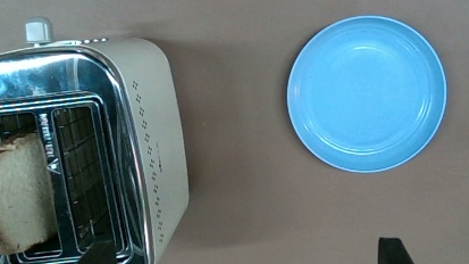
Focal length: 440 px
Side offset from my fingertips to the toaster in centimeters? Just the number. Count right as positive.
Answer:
-15.1
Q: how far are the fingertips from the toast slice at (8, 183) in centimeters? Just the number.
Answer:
31.0
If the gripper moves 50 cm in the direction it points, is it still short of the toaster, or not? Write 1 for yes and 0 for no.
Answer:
0
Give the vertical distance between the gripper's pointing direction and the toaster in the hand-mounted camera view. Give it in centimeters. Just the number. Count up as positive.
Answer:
+2.7
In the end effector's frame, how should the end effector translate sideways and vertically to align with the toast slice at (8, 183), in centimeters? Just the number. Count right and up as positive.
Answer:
(-22.4, -4.5)
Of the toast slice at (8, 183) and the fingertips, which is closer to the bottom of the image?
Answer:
the fingertips
